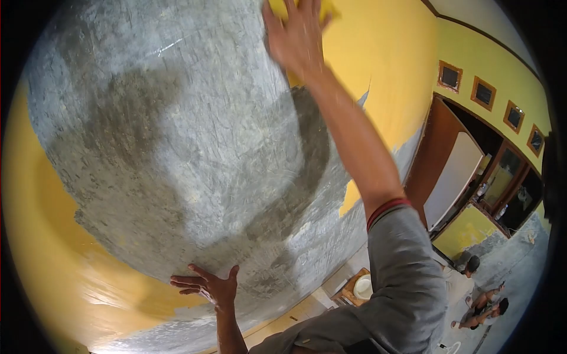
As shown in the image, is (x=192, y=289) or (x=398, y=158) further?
(x=398, y=158)

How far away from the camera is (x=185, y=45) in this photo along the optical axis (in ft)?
0.484

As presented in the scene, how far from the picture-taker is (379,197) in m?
0.269

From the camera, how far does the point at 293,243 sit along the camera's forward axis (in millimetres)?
592

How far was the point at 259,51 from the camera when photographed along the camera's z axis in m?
0.207

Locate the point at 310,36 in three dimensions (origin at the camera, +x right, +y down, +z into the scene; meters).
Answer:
(0.044, -0.199, 0.196)

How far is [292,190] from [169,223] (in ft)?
0.903

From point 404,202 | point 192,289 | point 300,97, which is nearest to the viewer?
point 404,202

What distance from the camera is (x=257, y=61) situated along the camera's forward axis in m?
0.215

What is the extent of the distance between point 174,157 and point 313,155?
293 millimetres

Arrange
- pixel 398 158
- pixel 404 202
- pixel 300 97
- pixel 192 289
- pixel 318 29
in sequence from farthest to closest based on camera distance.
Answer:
pixel 398 158, pixel 192 289, pixel 300 97, pixel 404 202, pixel 318 29

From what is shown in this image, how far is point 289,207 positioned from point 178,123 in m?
0.336

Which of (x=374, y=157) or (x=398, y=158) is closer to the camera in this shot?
(x=374, y=157)

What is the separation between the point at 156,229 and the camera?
24.4cm

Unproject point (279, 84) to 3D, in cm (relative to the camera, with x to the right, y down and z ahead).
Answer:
(-0.1, -14.6, 25.8)

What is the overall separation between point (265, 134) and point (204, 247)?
10.23 inches

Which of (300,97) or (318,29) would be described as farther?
(300,97)

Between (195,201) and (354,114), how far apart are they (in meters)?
0.279

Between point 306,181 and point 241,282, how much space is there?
41.3 cm

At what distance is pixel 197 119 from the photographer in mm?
210

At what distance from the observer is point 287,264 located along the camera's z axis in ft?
2.258

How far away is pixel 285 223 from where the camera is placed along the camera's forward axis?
0.491m

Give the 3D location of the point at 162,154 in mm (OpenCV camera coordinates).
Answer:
(-156, -31, 202)
